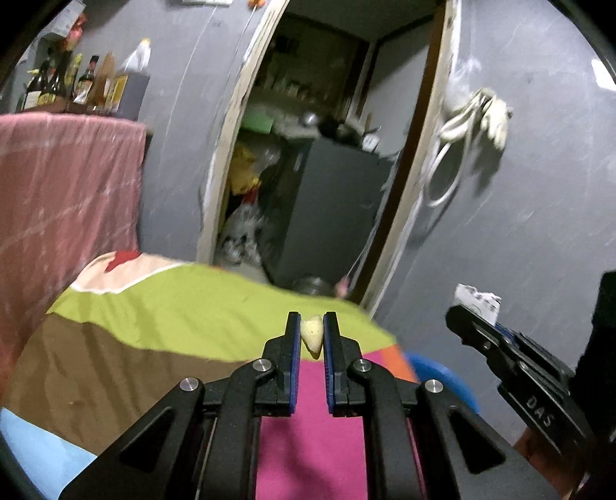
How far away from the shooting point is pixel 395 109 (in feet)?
3.908

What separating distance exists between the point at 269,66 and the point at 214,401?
6.861 feet

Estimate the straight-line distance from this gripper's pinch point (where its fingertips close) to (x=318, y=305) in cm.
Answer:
22.4

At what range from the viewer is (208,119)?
53.2cm

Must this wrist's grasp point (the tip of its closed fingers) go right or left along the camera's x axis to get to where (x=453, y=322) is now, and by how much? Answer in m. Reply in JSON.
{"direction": "right", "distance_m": 0.092}

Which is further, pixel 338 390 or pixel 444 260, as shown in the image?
pixel 444 260

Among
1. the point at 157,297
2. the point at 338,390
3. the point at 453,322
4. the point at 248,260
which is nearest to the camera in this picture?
the point at 338,390

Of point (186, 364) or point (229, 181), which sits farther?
point (229, 181)

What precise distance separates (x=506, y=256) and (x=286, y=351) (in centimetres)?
77.9

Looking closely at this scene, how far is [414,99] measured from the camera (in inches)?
40.05

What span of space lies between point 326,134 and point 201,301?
122.0 centimetres

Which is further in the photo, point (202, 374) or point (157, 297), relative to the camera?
point (157, 297)

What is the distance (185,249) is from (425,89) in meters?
1.130

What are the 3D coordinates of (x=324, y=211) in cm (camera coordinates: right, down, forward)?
(7.4, -23.6, 114.5)

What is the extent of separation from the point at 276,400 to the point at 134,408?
16.9 centimetres

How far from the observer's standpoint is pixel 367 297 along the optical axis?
1.029 meters

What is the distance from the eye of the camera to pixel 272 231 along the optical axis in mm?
1359

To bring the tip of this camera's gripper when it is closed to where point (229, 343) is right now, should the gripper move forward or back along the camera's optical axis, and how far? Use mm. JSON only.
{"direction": "forward", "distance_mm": 114}

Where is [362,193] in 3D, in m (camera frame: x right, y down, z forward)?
(0.276, -0.343, 1.175)

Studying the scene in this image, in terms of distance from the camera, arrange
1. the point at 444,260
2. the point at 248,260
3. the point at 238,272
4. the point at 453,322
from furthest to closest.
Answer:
the point at 248,260
the point at 238,272
the point at 444,260
the point at 453,322

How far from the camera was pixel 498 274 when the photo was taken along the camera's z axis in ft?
1.880

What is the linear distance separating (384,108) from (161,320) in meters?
1.660

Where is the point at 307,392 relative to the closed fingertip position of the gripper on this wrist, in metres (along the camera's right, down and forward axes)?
(-0.002, 0.099, 0.081)

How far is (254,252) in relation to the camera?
1527mm

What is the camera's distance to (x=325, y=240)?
1.216m

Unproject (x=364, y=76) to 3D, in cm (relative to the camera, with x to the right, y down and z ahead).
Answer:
(46.0, -152.4, 149.7)

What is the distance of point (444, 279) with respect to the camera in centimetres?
78.7
